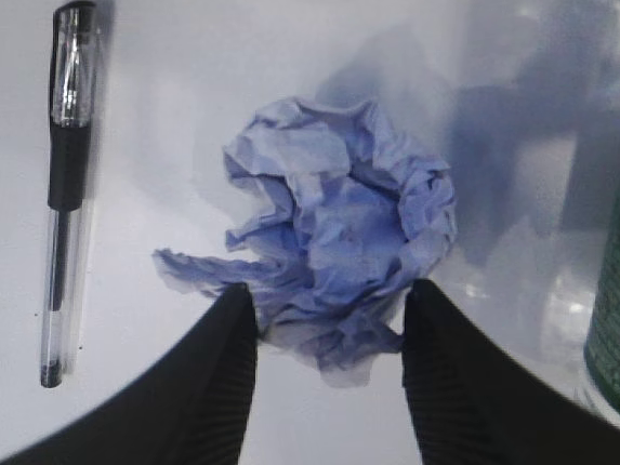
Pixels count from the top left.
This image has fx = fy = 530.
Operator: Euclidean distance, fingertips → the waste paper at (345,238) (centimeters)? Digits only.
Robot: 1.5
